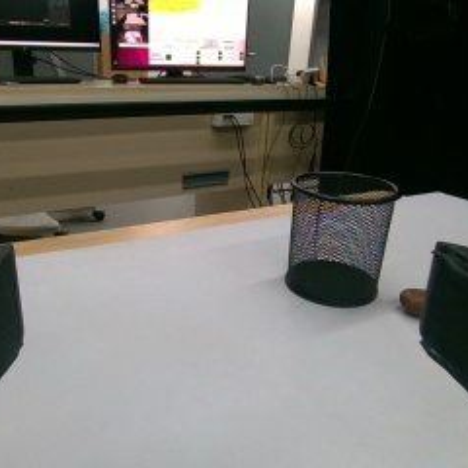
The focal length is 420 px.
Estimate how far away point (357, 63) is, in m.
1.439
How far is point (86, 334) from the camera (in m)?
0.317
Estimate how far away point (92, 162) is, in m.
1.496
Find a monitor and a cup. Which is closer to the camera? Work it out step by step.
Monitor: pixel (180, 36), depth ≈ 176.2 cm
Cup: pixel (344, 199), depth ≈ 32.2 cm
Comparison: 32.2 < 176.2
Closer to the camera: cup
